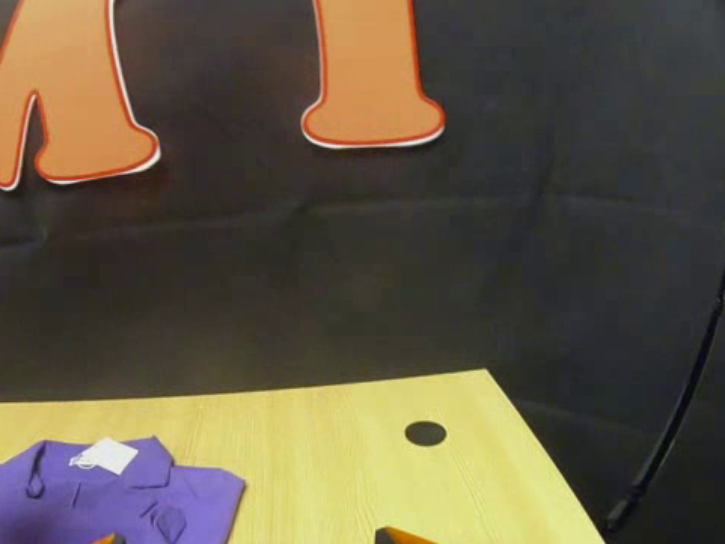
Straight-line distance, the short sleeve at column 202, row 498 to the surface at column 457, row 478: 30 centimeters.
The camera depth at the short sleeve at column 202, row 498 is 46 centimeters.
When the surface at column 457, row 478 and the surface at column 64, row 143 are compared by camera distance, the farther is the surface at column 457, row 478.
In camera coordinates, the surface at column 489, row 475 has a depth of 53 centimeters.
The distance from the surface at column 544, row 362 to the surface at column 351, row 394 is 32 centimeters.
Of the surface at column 272, row 485 and the surface at column 351, row 394, the one nearer the lens is the surface at column 272, row 485.
The image puts the surface at column 544, row 362 at a depth of 74 centimeters.
